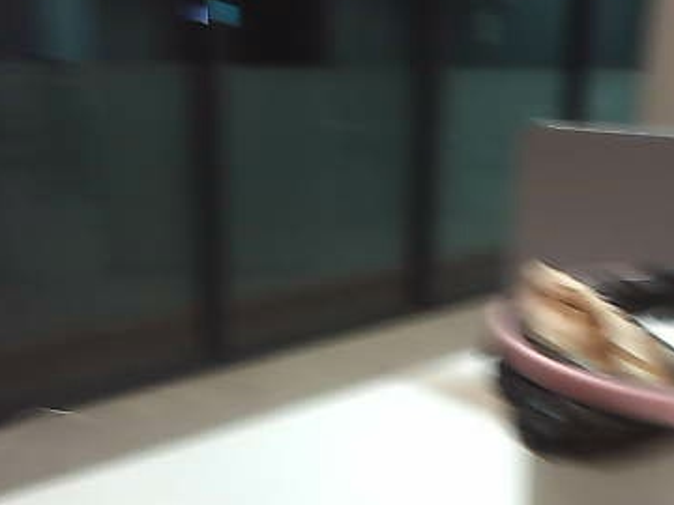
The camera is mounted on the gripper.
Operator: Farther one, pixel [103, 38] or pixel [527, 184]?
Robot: Pixel [103, 38]
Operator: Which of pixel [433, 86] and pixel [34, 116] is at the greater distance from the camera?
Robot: Pixel [433, 86]
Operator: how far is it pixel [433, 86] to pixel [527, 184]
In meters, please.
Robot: 2.80 m
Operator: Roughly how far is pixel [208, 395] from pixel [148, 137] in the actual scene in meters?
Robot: 0.93 m
